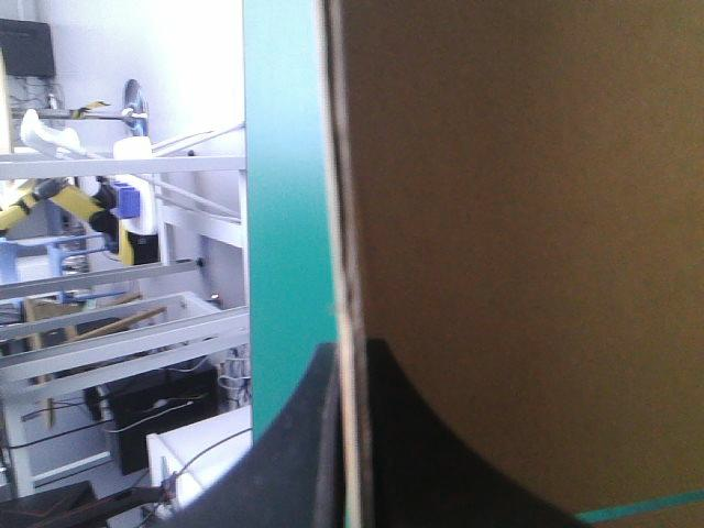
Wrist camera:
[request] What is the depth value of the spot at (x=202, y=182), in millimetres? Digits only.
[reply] 3226
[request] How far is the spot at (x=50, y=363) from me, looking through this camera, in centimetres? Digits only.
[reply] 206.2
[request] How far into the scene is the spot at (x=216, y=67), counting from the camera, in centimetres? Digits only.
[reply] 291.4
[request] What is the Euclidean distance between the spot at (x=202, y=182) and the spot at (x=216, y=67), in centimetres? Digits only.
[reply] 67.5
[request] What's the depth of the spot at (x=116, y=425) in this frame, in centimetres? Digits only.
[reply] 256.8
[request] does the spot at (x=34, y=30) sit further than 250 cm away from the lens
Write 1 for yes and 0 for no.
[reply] 1
